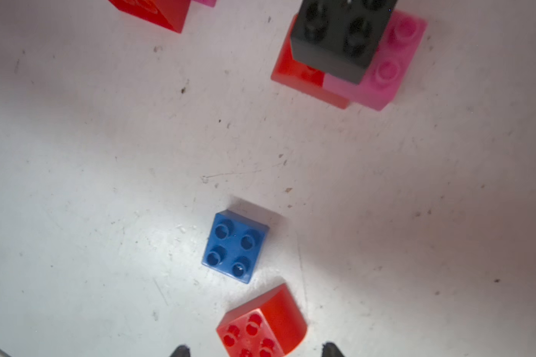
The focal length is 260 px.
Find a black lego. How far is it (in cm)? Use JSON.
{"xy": [340, 24], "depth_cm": 9.9}
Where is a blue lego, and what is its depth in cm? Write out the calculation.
Location: (236, 245)
Endpoints: (224, 274), (243, 216)
Apparent span = sqrt((243 - 224)^2 + (274 - 216)^2) = 61 px
True span ≈ 3.5 cm
Distance from the camera = focal length * true span / apparent span = 260 * 3.5 / 61 = 14.9 cm
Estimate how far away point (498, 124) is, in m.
0.140
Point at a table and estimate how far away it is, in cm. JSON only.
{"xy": [22, 182], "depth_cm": 20.0}
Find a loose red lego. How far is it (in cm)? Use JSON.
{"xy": [261, 331], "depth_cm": 15.8}
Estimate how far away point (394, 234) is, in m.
0.156
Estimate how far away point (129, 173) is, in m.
0.183
